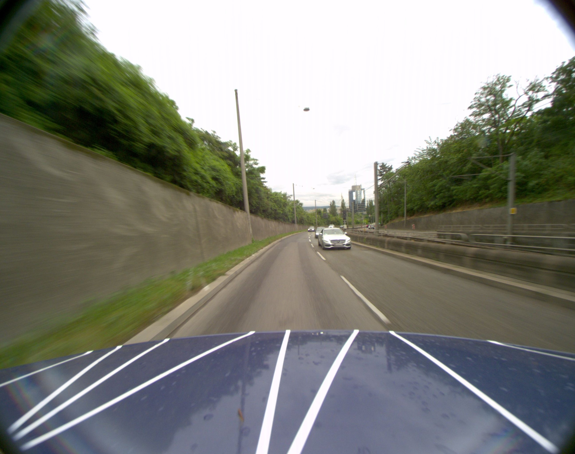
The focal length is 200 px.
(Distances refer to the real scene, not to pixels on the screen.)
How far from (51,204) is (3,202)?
505 mm

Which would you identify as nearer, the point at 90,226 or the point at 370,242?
the point at 90,226

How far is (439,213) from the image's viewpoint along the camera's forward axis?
35.4m

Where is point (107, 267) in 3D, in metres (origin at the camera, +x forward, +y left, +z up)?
(3.73, 3.35, -0.71)

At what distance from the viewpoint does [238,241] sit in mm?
12450

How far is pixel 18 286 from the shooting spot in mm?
2520

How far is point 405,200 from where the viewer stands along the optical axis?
4862 centimetres

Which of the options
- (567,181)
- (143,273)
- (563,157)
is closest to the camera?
(143,273)

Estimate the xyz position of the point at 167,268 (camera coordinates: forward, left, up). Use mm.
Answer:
(5445, 3279, -1068)

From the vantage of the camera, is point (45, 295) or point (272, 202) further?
point (272, 202)

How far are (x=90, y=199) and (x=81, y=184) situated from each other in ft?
0.91

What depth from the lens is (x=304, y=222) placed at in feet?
214

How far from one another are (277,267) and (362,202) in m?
38.7

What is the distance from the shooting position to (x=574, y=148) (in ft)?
68.5

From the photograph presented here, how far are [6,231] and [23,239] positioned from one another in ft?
0.58

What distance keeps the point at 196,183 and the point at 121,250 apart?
253 inches

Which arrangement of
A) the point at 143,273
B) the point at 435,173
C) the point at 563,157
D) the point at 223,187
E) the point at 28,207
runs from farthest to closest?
the point at 435,173 → the point at 563,157 → the point at 223,187 → the point at 143,273 → the point at 28,207

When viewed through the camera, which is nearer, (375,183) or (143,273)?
(143,273)

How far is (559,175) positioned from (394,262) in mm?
24359

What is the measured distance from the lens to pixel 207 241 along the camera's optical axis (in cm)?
814

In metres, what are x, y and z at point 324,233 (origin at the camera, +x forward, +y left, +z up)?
(16.27, -2.87, -0.36)

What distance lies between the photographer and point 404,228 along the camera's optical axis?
46618mm

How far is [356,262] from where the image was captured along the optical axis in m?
9.15
